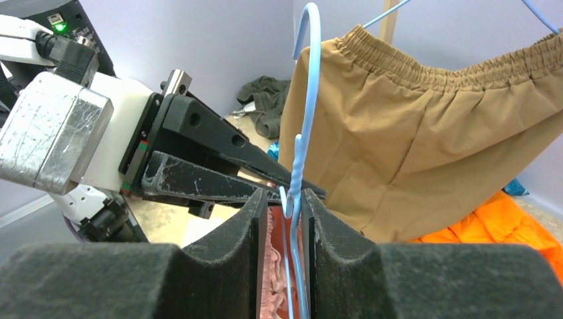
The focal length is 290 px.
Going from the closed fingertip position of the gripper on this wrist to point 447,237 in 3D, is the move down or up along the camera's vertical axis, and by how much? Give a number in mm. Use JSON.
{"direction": "down", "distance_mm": 106}

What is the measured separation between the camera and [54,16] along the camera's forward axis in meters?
0.16

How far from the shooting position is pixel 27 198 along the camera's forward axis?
73.5 cm

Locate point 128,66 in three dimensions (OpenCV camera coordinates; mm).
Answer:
(-409, -253, 737)

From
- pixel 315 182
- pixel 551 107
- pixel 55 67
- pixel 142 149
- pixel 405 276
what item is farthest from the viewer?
pixel 315 182

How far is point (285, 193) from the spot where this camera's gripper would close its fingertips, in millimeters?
45

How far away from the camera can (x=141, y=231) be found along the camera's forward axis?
2.154 feet

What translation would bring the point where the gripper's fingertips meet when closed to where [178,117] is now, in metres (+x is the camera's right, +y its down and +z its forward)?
(-0.057, -0.040, 0.005)

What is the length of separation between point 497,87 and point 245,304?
42.5cm

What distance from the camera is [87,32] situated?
18.0 centimetres

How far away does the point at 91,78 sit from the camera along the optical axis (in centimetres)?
12.2

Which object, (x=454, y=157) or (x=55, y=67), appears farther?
(x=454, y=157)

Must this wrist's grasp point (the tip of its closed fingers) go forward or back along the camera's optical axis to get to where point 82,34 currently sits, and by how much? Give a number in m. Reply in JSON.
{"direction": "forward", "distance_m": 0.025}

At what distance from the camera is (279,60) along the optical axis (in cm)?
105.2

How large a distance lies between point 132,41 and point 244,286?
0.82 metres

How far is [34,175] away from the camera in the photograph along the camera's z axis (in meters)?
0.10

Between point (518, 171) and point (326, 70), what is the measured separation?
0.31 metres

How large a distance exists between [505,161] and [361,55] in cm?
25.5

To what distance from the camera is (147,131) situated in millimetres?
163

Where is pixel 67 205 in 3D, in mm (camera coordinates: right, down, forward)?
(-378, 70, 490)

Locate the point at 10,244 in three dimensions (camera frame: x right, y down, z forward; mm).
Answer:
(-638, 186, 659)

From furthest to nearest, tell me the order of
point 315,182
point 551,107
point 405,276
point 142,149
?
1. point 315,182
2. point 551,107
3. point 142,149
4. point 405,276

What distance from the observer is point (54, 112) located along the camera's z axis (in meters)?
0.10

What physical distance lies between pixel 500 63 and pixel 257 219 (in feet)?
1.33

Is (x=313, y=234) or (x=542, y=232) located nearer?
(x=313, y=234)

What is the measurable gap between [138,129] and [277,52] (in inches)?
37.30

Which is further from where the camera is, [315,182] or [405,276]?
[315,182]
